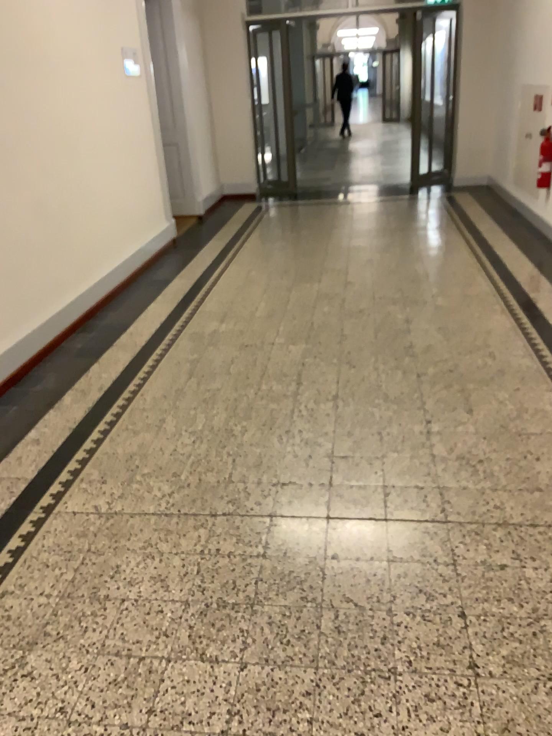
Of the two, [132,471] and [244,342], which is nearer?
[132,471]

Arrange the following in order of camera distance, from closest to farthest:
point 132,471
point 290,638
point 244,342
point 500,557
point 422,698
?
point 422,698 < point 290,638 < point 500,557 < point 132,471 < point 244,342

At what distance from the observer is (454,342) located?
11.6ft

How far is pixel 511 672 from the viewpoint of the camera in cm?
157

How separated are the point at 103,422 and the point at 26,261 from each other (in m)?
1.22

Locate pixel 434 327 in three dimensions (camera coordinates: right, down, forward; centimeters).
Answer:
(95, -23, 373)

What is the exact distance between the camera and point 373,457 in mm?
2496

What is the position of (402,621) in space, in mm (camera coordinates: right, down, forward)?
(353, 718, 1730)

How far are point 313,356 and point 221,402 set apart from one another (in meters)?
0.69

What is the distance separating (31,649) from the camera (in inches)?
68.1

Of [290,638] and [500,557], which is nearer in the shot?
[290,638]

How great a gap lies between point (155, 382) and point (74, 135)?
1.97 m

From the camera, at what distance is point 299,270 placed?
195 inches

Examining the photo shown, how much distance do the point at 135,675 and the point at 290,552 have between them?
0.61 metres

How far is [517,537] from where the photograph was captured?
2.01 meters

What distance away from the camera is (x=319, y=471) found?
2.42 meters

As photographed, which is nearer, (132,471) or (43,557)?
(43,557)

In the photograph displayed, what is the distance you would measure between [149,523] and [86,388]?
1285 millimetres

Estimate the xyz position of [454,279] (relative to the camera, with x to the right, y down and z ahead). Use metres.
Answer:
(1.31, -0.64, 4.54)

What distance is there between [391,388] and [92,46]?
135 inches

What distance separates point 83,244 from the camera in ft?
13.9

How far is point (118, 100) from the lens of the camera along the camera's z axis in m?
4.92

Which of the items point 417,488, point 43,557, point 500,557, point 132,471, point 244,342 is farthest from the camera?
point 244,342
